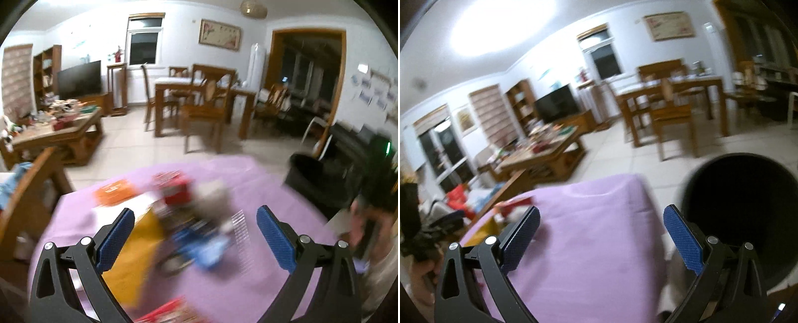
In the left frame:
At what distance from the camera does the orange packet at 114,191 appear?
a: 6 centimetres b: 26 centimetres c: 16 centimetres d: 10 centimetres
b: 26 centimetres
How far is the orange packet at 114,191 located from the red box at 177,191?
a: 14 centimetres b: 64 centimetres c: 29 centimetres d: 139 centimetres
a: 14 centimetres
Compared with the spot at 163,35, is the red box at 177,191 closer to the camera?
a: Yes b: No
a: Yes
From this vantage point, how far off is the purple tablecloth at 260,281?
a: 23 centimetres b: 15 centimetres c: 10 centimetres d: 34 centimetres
b: 15 centimetres
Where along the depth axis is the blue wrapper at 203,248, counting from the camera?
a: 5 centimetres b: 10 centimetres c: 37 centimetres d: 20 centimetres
d: 20 centimetres
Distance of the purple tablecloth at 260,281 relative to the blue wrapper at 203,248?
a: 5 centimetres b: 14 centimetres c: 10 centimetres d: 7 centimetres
c: 10 centimetres
